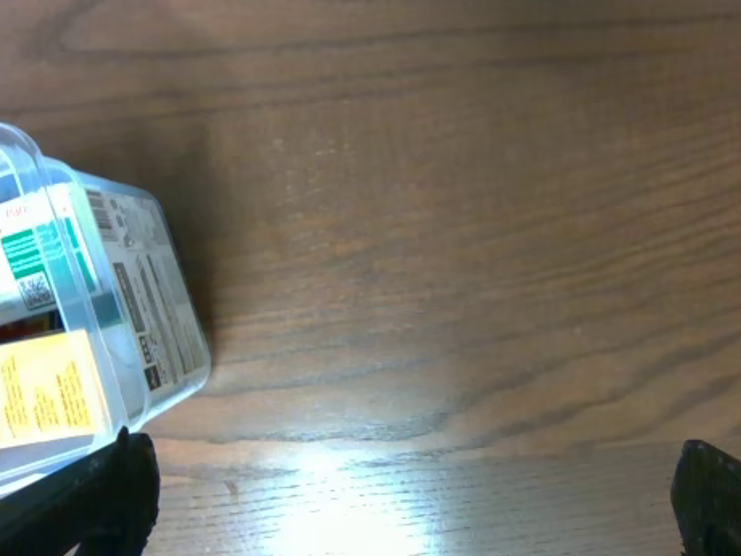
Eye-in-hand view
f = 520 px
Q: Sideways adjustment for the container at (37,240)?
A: Left: 0.137 metres
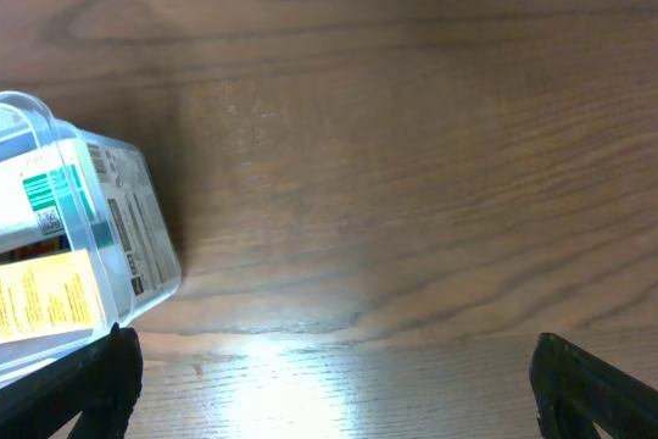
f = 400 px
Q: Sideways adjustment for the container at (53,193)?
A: Left: 0.136 metres
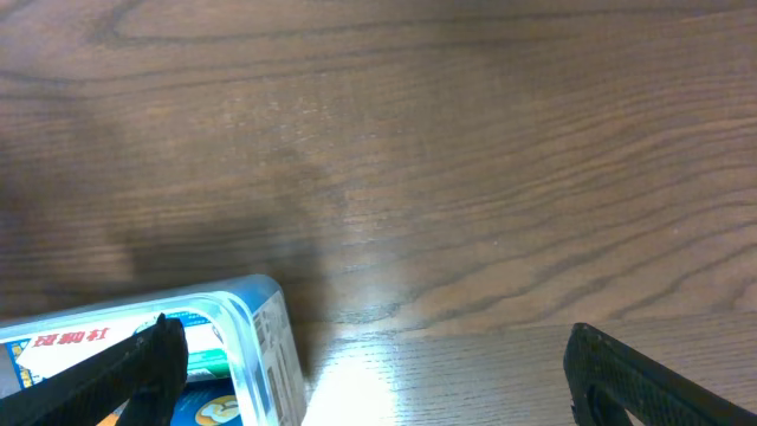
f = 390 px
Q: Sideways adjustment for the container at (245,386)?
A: Left: 0.059 metres
